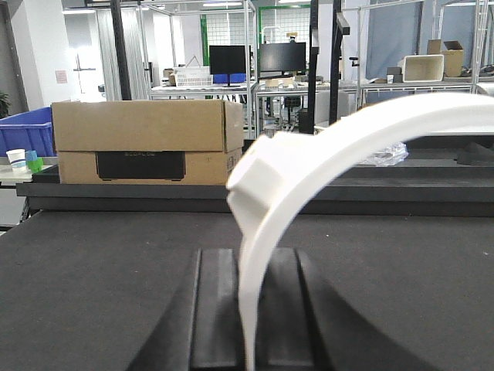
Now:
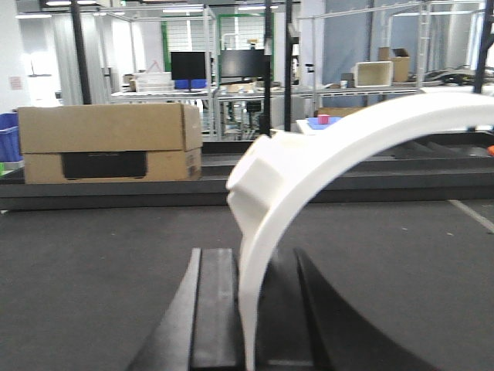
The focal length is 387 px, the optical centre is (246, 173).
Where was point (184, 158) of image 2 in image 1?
[224, 159]
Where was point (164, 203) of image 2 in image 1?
[202, 208]
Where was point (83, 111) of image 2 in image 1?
[119, 107]
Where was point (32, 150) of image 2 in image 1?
[66, 147]
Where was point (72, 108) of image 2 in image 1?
[108, 104]
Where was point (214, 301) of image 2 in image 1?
moved
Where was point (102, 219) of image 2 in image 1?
[136, 223]
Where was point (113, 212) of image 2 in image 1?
[148, 216]
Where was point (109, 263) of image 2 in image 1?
[143, 276]
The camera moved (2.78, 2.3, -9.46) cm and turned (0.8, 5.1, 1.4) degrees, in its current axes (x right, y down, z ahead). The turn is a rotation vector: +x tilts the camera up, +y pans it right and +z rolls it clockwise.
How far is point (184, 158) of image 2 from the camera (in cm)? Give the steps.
Same point in image 1: (224, 159)
Lens distortion: small
With the camera's turn undone = (224, 159) rotated by (-0.8, -5.1, -1.4) degrees = (189, 165)
Disparity in y = 165 - 158 = 7 px, too small to triangulate
Estimated depth ≈ 105.5 cm
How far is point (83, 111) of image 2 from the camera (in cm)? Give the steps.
Same point in image 1: (119, 107)
Lens distortion: small
With the camera's turn undone = (119, 107) rotated by (-0.8, -5.1, -1.4) degrees = (78, 114)
Disparity in x = 78 - 83 = -5 px, too small to triangulate
Estimated depth ≈ 103.1 cm
